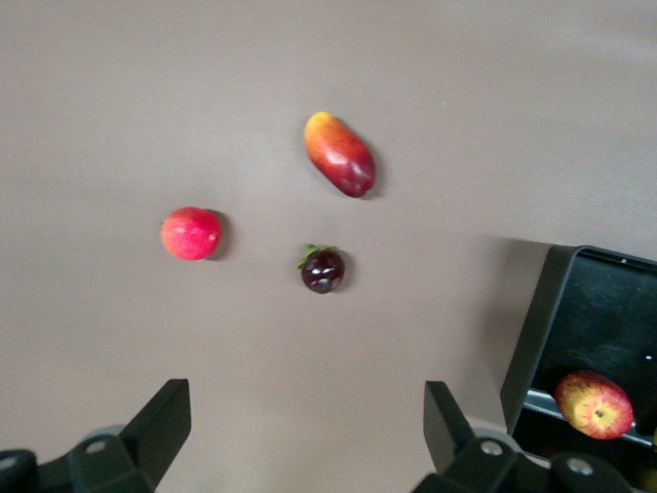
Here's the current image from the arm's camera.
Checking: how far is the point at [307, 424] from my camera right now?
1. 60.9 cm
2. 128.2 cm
1. 60.9 cm
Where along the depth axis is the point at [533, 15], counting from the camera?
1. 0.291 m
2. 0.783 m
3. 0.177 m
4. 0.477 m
4. 0.477 m
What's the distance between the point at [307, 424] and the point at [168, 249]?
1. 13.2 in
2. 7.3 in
1. 13.2 in
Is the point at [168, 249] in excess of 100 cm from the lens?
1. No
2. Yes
1. No
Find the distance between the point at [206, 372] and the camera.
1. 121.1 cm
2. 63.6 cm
2. 63.6 cm
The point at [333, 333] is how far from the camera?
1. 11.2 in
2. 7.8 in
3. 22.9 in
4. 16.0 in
3. 22.9 in
